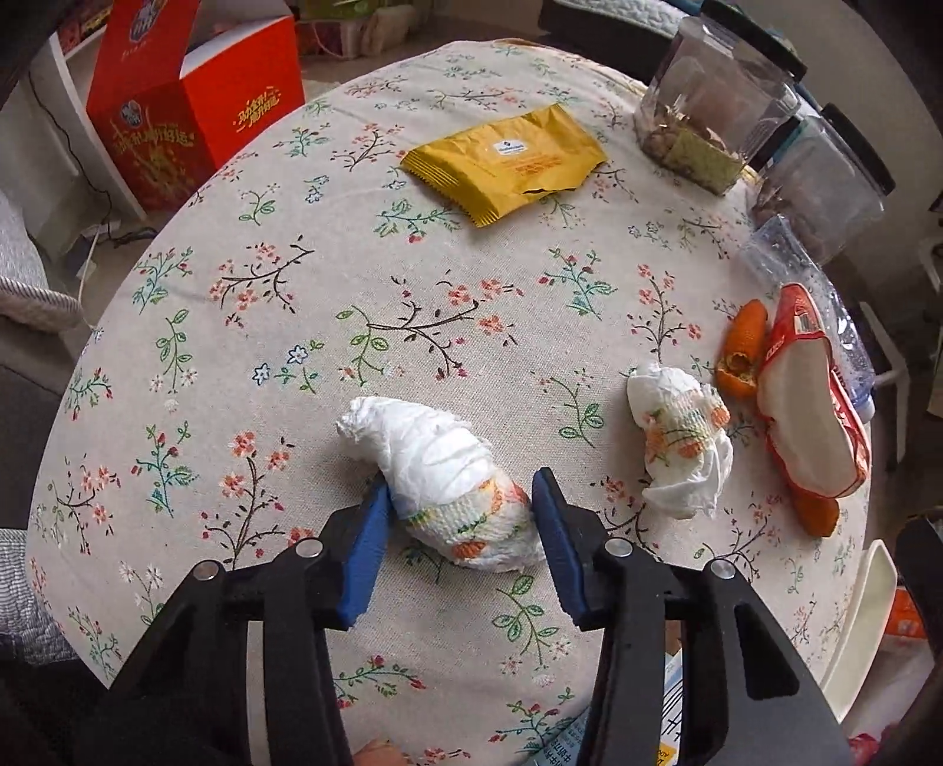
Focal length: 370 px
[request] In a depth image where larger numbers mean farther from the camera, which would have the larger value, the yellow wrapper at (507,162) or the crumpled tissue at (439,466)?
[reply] the yellow wrapper
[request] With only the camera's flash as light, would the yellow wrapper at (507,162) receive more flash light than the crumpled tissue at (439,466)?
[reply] no
